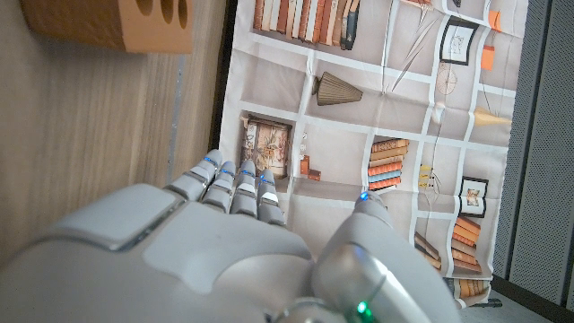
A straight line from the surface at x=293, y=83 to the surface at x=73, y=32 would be 435 mm long.
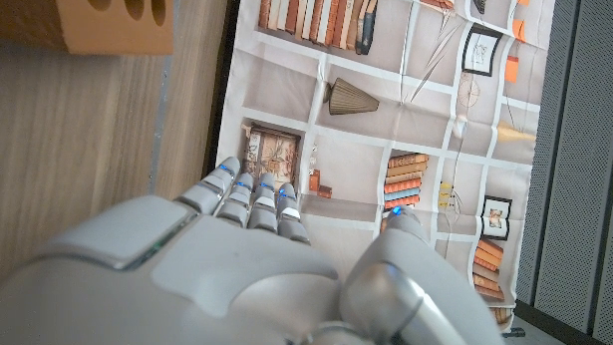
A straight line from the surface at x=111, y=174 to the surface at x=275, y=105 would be 341 mm long.
